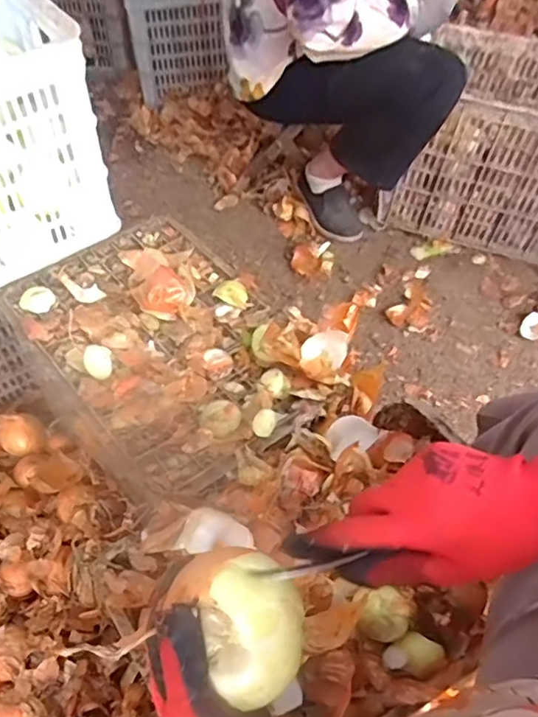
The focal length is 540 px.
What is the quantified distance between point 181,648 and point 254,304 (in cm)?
63.4

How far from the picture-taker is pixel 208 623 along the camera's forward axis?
0.308 meters

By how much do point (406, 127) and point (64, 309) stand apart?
30.67 inches

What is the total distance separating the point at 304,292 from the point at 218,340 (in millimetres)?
544

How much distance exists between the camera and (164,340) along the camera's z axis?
2.694 ft

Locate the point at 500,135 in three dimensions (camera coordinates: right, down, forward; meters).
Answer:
(0.428, -0.382, 1.251)

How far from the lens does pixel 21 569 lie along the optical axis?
73.5 cm

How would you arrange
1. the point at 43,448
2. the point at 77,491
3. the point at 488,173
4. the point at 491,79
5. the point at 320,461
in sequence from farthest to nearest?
the point at 491,79 → the point at 488,173 → the point at 43,448 → the point at 77,491 → the point at 320,461

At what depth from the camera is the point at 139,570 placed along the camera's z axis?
1.934 feet

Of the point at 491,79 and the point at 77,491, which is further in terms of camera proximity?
the point at 491,79

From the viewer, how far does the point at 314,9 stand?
1.055 metres

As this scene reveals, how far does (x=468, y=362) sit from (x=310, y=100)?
1.998ft

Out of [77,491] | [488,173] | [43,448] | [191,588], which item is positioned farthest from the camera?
[488,173]

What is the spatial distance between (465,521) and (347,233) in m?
1.188

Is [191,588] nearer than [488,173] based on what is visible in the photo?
Yes

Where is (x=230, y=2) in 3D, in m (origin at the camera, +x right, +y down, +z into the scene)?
(-0.087, -0.607, 1.217)

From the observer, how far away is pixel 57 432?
982 millimetres

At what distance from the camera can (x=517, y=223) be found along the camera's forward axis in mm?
1328

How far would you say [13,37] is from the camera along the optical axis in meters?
0.993

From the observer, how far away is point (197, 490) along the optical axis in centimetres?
64.2

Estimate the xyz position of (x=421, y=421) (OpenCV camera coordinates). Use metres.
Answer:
(0.203, 0.101, 0.762)

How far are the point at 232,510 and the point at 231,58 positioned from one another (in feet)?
3.215

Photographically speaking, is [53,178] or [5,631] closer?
[5,631]
